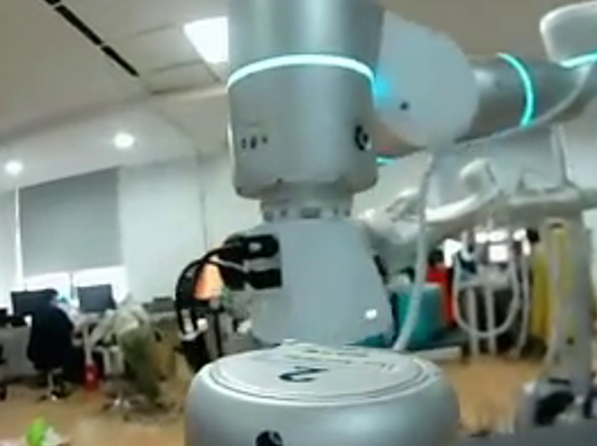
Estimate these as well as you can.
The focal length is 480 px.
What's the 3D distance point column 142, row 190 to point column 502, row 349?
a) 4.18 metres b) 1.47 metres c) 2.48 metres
a
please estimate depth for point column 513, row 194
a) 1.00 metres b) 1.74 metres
b
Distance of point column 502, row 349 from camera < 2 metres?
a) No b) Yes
a
